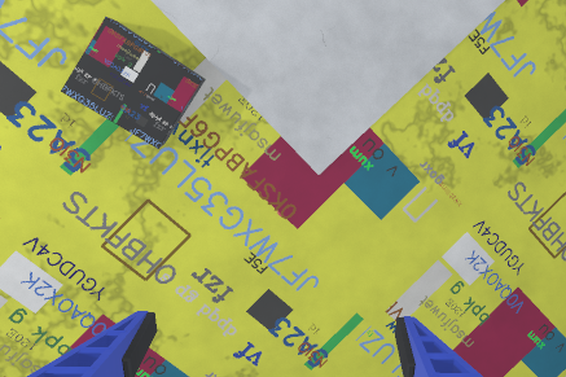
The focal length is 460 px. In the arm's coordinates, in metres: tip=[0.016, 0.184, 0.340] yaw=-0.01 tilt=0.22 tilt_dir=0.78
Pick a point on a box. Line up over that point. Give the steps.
Box: pixel (132, 83)
Going straight down, the gripper lands at: (257, 153)
Offset right in the picture: about -0.089 m
Offset up in the picture: about 0.056 m
Picture right, in the arm's axes = (cos(yaw), sin(yaw)) = (cos(-0.01), sin(-0.01)) = (1.000, -0.010)
Picture up, in the arm's axes = (-sin(yaw), cos(yaw)) = (0.010, 1.000)
Move = offset right * picture right + offset up * picture up = -0.089 * (1.000, -0.010) + 0.056 * (0.010, 1.000) = (-0.088, 0.057) m
Target = tip + move = (0.016, 0.184) + (-0.088, 0.057) = (-0.072, 0.241) m
Length of the move = sqrt((-0.088)^2 + 0.057^2) = 0.105 m
Lined up before moving (within 0.02 m)? 0.105 >= 0.02, so no
